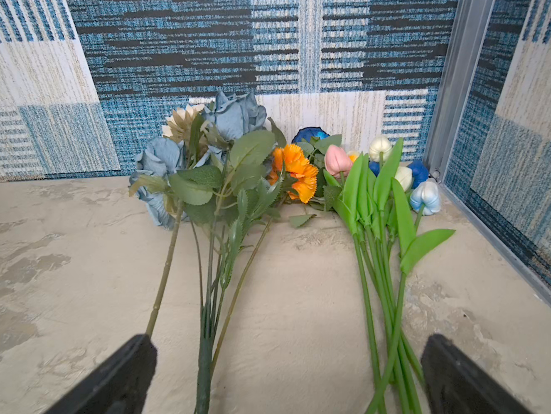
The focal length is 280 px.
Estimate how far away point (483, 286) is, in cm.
27.2
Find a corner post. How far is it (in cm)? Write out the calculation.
Location: (451, 77)
Edges: (446, 57), (476, 64)
Size in the image = √((476 - 446)² + (64 - 57)²) = 31 px
Real size ≈ 4.4 cm
Distance = focal length · real size / size in the image = 280 · 4.4 / 31 = 39.7 cm
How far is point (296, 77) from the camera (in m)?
0.447
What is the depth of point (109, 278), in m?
0.287
